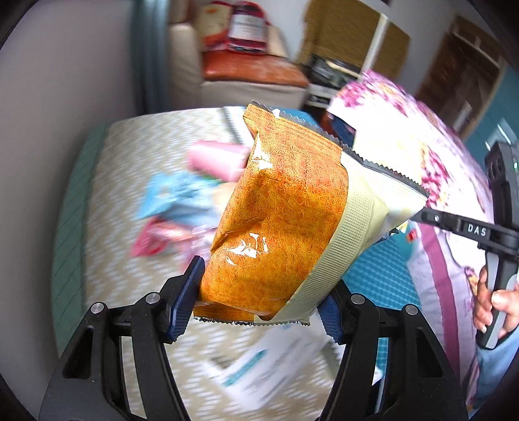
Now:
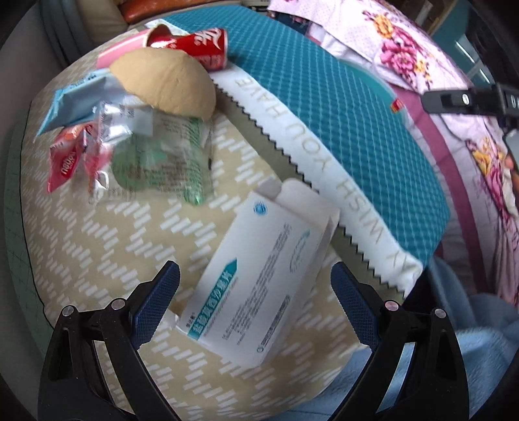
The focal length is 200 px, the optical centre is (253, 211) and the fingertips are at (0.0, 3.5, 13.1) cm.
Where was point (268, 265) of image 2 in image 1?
[283, 356]
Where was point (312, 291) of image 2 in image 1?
[300, 375]
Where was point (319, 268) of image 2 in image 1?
[309, 363]
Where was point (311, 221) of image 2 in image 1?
[314, 336]
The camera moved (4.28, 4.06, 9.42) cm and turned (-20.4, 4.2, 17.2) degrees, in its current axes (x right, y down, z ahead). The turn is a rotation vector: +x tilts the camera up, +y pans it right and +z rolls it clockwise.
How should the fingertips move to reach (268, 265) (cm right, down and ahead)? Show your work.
In image 1: (283, 356)
Lens distortion: too large to triangulate
Depth by eye ≈ 12.1 cm
Right of the camera ≈ 1.0 cm
Down from the camera ≈ 3.4 cm
Offset = (right, down, depth) - fingertips = (1.0, 3.4, 12.1) - (0.0, 3.5, 13.1) = (1.0, -0.1, -1.0) cm
Between the fingers? yes
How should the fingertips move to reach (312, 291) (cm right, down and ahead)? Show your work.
In image 1: (300, 375)
Lens distortion: too large to triangulate
Depth by eye ≈ 14.1 cm
Right of the camera ≈ 4.6 cm
Down from the camera ≈ 6.2 cm
Offset = (right, down, depth) - fingertips = (4.6, 6.2, 14.1) - (0.0, 3.5, 13.1) = (4.6, 2.7, 1.0) cm
Between the fingers? no
